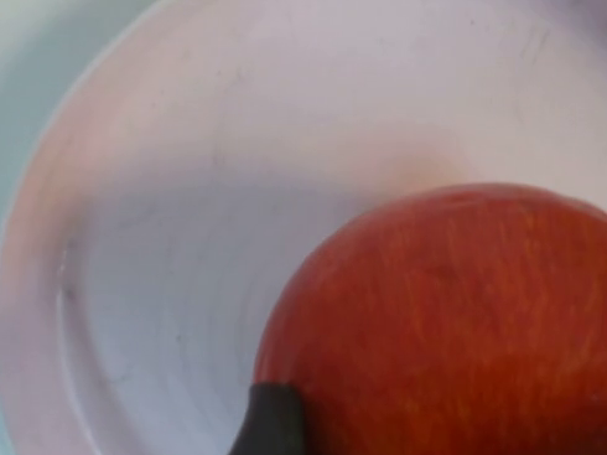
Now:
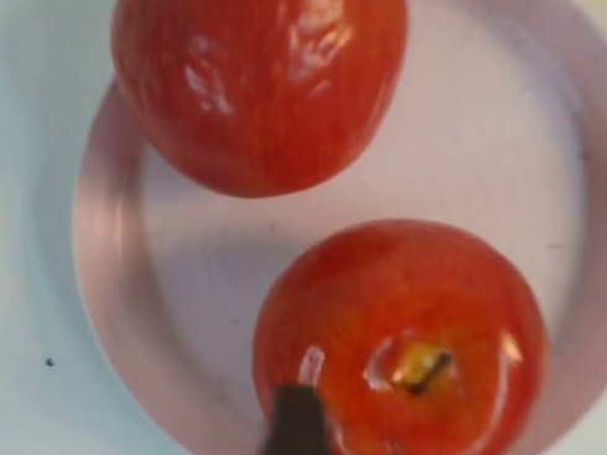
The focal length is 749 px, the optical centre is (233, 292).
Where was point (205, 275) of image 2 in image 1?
[198, 414]
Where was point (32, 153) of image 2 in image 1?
out of view
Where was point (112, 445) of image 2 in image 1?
out of view
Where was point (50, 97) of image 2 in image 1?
out of view
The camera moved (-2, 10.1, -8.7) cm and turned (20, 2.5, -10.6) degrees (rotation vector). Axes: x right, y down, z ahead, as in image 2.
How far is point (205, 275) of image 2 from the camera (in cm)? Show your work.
Same point in image 1: (198, 414)
Lens distortion: small
With the camera's turn undone = (198, 414) rotated by (-20, -2.5, 10.6) degrees = (107, 697)
Disparity in y = 697 - 275 = 422 px
Pixels from centre = 697 - 292 = 405 px
Depth = (focal length * move down - pixels from centre * move ahead) / disparity = (749 * 10.1 - 405 * (-8.7)) / 422 = (7564.9 - (-3523.5)) / 422 = 11088.4 / 422 = 26.3 cm
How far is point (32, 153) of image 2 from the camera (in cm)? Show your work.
Same point in image 1: out of view, so can't triangulate
Depth ~ 27.0 cm
